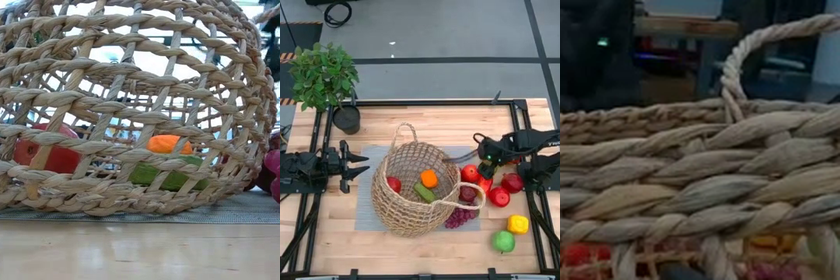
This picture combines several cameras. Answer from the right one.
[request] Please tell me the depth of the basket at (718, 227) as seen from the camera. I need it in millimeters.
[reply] 150 mm
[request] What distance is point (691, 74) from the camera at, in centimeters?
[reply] 263.1 cm
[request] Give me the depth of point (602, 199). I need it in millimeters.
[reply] 154 mm
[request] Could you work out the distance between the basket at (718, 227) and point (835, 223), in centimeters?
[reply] 2.8 cm
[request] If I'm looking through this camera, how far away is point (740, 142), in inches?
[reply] 6.5 in
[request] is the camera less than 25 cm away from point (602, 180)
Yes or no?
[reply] Yes
